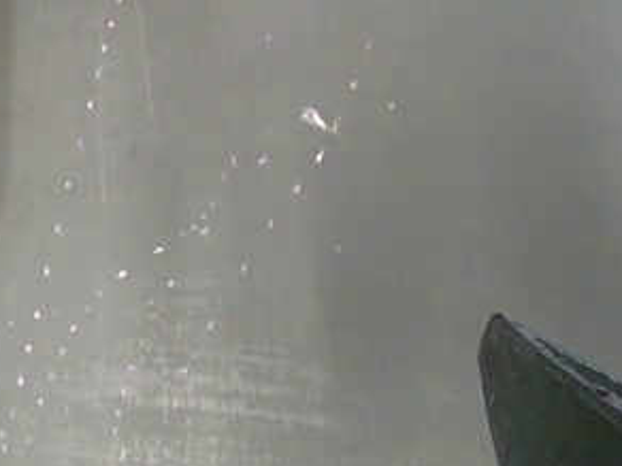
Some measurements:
The surface at x=3, y=132 is at a depth of 29.0 centimetres.
Of the surface at x=33, y=441 and the surface at x=314, y=424, the more distant from the viewpoint is the surface at x=33, y=441.
Seen from the camera, of the surface at x=158, y=184 and the surface at x=490, y=30 the further one is the surface at x=158, y=184.
